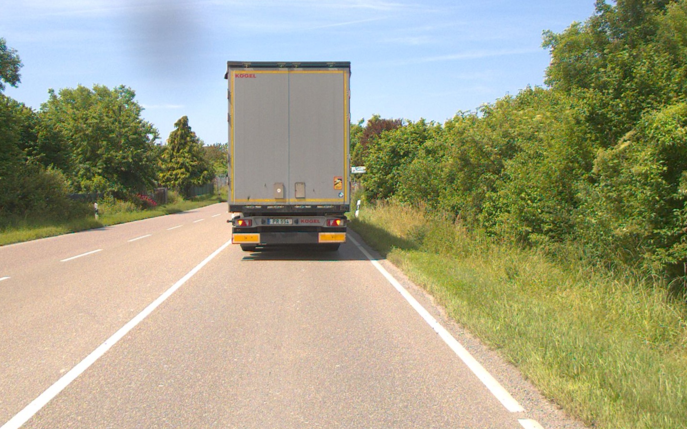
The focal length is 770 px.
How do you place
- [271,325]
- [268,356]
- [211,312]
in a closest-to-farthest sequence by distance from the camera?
1. [268,356]
2. [271,325]
3. [211,312]

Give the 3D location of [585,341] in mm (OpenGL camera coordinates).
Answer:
(2142, -1069, -6956)

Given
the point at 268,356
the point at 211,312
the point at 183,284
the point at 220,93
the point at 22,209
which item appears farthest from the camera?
the point at 22,209

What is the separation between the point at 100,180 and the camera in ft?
142

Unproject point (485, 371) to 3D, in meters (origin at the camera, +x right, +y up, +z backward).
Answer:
(1.18, -1.25, -6.53)

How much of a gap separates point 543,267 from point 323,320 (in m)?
7.14

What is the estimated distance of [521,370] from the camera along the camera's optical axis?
6.39 metres

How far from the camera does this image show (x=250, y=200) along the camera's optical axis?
608 inches

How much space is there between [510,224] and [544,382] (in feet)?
41.4

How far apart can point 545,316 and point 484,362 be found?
78.1 inches

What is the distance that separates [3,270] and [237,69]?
5.90 meters

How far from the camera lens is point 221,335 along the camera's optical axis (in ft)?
26.1

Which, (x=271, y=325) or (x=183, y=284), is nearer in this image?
(x=271, y=325)

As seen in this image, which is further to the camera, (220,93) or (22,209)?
(22,209)

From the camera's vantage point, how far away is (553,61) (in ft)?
135

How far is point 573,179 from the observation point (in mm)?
16418

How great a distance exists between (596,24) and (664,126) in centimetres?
2957

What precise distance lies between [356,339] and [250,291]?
150 inches

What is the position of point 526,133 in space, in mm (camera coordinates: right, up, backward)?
(5069, 2137, -21504)

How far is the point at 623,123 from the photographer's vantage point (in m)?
14.5

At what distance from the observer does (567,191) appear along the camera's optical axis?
16731mm

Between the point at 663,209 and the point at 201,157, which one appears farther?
the point at 201,157

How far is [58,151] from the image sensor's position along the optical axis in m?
35.2
